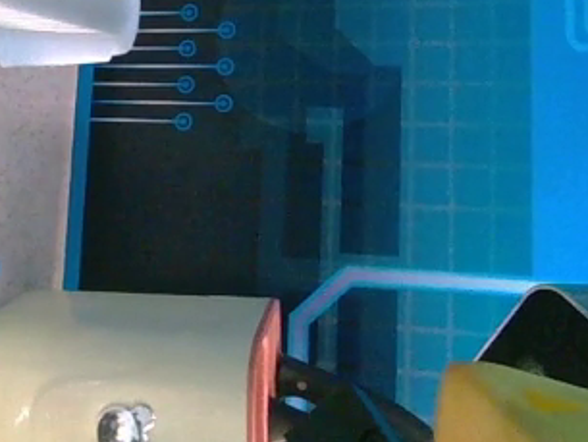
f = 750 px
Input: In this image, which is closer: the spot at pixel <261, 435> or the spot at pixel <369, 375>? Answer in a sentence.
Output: Weighing the spot at pixel <261, 435> against the spot at pixel <369, 375> for camera distance, the nearer is the spot at pixel <261, 435>.
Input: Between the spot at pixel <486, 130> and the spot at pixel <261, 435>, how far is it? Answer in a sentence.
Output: The spot at pixel <261, 435> and the spot at pixel <486, 130> are 0.345 m apart.
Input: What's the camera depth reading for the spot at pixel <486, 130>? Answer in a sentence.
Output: The distance from the camera to the spot at pixel <486, 130> is 0.698 m.
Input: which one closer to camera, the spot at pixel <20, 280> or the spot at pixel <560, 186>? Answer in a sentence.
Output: Of the spot at pixel <20, 280> and the spot at pixel <560, 186>, the shallower in depth is the spot at pixel <20, 280>.
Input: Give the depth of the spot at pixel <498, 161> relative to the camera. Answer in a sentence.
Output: The spot at pixel <498, 161> is at a depth of 0.697 m.
